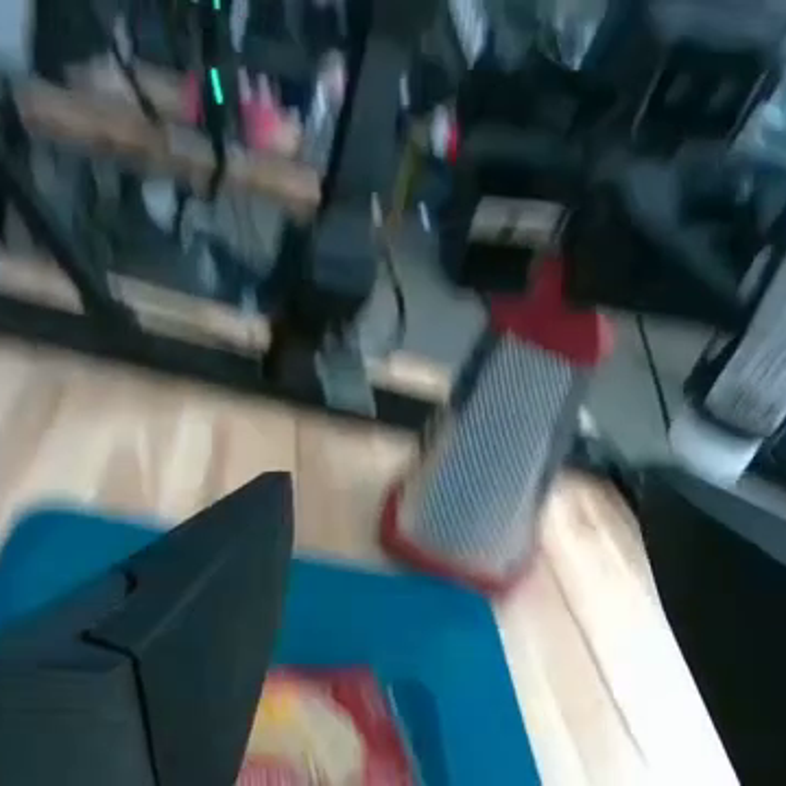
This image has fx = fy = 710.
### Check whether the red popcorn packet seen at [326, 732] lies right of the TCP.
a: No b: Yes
a

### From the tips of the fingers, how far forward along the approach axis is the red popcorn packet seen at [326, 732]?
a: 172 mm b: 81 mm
a

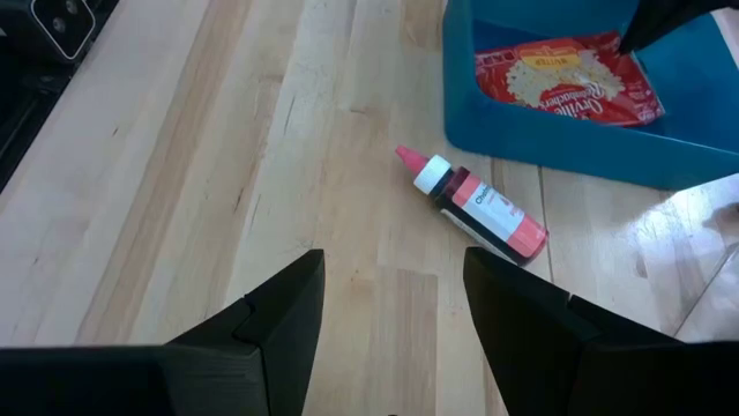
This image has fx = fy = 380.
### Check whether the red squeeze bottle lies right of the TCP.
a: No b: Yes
b

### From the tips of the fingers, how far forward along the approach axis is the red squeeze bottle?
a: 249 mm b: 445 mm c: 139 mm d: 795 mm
c

